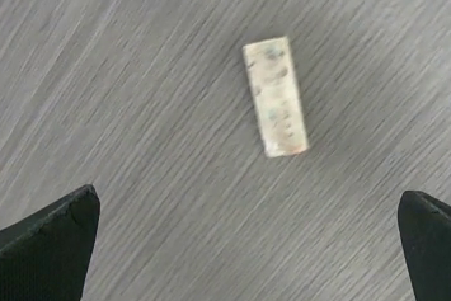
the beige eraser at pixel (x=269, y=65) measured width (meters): 0.02
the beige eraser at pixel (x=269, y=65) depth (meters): 0.23
